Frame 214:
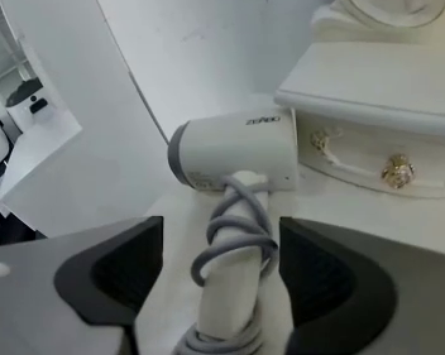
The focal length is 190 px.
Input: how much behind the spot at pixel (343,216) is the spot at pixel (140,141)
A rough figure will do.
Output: 55cm
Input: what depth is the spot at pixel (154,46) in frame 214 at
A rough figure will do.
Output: 39cm
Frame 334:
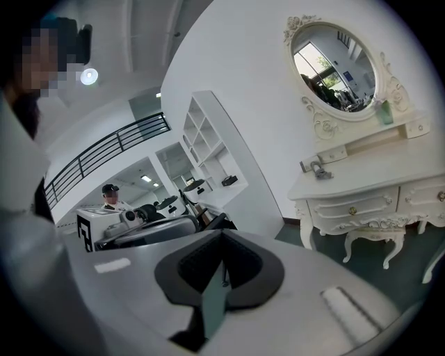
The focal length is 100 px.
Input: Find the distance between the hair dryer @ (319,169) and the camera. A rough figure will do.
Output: 39cm
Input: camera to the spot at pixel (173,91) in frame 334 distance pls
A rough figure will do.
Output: 166cm
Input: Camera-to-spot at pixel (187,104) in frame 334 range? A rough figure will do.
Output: 153cm
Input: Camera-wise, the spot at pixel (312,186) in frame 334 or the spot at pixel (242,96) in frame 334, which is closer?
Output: the spot at pixel (312,186) in frame 334
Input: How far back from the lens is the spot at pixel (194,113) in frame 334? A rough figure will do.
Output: 117cm
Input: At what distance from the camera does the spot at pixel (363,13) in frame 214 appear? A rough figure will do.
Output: 11cm
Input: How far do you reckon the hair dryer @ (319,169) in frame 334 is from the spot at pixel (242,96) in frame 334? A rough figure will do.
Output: 86cm
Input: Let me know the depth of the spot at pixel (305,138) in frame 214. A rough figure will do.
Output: 16cm
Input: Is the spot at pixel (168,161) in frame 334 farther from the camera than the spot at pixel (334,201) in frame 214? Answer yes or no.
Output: yes
